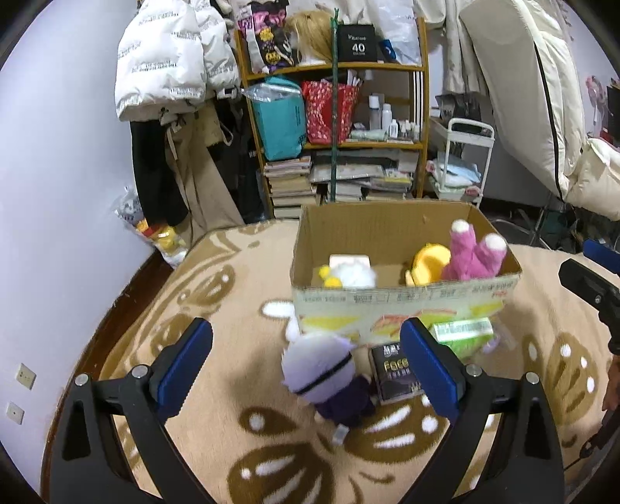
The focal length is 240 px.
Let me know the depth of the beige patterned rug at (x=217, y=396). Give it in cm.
The camera is 22.7 centimetres from the beige patterned rug at (x=217, y=396).
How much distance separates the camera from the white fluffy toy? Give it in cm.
Close to 21.5 centimetres.
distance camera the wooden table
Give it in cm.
I can't find the wooden table in this picture.
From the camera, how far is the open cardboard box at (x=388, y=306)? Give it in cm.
20.2 centimetres, roughly.
